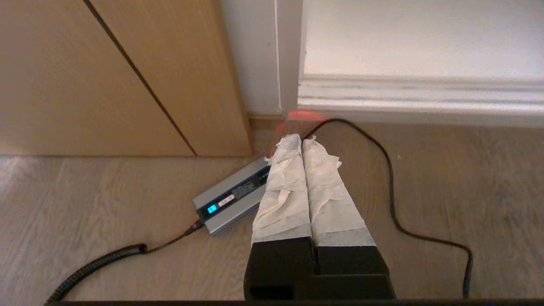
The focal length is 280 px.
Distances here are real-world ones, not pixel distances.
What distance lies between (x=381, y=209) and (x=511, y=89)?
20.02 inches

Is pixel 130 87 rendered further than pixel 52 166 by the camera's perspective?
No

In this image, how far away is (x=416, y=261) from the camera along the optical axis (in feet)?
2.125

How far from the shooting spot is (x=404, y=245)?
66.3 cm

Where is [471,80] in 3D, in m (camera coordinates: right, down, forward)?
(0.567, -0.217, 0.777)

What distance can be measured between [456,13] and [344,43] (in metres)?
0.391

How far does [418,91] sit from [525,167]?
34.6 cm

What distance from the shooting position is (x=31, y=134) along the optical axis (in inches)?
26.88

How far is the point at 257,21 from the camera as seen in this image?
0.517m

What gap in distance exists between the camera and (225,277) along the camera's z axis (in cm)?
65.7

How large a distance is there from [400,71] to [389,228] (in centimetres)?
45.0

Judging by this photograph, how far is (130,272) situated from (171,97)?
0.451 metres

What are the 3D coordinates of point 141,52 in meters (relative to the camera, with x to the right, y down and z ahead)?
(-0.208, -0.165, 0.431)

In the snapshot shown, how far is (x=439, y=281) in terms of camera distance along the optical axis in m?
0.628

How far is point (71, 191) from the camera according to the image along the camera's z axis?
30.22 inches

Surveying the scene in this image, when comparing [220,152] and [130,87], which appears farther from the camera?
[220,152]

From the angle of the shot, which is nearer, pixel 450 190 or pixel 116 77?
pixel 116 77

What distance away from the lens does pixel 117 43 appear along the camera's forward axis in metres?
0.416

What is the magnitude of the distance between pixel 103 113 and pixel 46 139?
0.254 metres

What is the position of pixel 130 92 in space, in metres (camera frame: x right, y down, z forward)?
(-0.272, -0.123, 0.521)

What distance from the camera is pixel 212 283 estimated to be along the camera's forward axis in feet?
2.143
